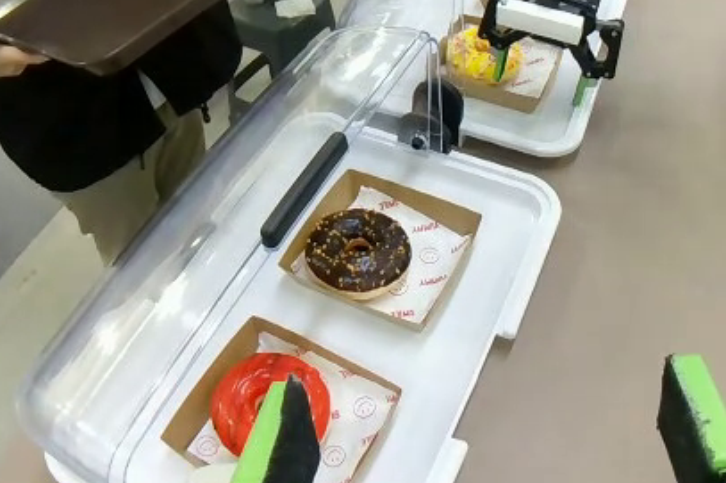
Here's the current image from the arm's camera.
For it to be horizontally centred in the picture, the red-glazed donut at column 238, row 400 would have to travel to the right.
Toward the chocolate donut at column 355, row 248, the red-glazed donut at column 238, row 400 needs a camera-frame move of 8.1 cm to the right, 10.8 cm up and 10.4 cm forward.
